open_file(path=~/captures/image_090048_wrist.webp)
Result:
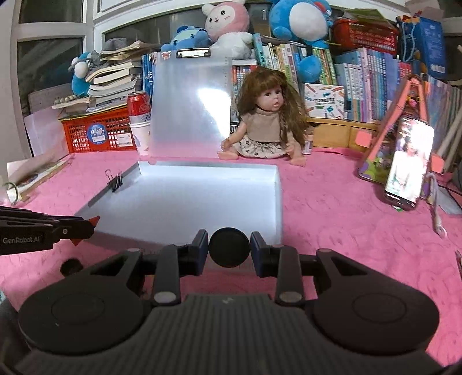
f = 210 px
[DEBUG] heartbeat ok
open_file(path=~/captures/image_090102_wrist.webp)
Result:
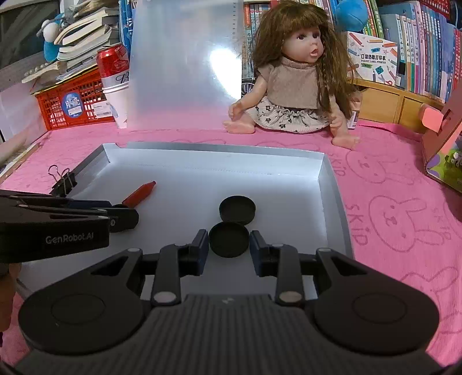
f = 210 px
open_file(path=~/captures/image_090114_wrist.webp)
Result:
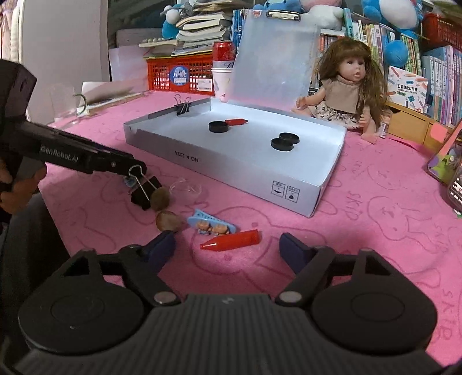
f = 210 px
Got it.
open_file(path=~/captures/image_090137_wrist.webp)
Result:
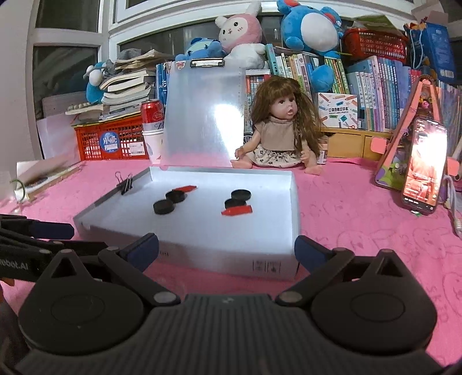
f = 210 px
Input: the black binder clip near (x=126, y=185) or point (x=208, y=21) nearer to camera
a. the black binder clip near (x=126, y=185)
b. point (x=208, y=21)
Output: a
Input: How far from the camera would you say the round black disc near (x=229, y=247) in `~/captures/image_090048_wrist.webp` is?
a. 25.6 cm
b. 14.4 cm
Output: b
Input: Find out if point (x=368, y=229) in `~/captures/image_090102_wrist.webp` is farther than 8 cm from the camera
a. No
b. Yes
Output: b
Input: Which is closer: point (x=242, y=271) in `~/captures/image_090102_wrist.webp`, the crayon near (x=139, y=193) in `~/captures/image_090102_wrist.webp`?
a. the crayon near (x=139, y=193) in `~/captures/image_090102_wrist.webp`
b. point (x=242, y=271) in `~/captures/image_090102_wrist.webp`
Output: b
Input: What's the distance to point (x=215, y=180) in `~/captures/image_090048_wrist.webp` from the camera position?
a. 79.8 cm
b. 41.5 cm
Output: b
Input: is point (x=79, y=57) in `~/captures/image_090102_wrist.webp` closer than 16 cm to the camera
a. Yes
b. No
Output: b
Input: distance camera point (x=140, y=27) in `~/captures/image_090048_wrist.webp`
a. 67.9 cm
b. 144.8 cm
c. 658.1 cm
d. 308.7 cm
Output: a
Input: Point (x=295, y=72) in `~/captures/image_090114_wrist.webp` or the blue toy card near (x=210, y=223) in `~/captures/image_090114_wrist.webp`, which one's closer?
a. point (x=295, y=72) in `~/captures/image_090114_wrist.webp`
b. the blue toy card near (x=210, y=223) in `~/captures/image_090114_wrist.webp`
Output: b
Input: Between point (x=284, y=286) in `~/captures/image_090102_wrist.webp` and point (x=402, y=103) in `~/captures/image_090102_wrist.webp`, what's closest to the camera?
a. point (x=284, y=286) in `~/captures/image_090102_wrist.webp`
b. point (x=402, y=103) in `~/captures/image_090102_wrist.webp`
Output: a
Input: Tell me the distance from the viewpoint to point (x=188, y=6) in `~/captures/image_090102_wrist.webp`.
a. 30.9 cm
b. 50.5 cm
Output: a
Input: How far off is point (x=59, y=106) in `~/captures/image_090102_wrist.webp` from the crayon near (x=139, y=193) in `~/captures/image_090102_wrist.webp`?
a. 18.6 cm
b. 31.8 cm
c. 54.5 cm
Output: c
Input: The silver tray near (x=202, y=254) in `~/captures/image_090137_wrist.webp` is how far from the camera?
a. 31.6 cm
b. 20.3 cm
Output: b
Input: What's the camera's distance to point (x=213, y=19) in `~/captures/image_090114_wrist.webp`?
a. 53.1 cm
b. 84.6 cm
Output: a
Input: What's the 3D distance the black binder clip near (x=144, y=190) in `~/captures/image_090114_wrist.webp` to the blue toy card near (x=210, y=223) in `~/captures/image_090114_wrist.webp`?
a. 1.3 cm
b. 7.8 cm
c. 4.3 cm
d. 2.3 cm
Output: b
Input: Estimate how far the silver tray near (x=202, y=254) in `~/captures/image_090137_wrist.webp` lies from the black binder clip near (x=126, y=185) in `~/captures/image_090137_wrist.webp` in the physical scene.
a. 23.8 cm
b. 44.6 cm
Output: a
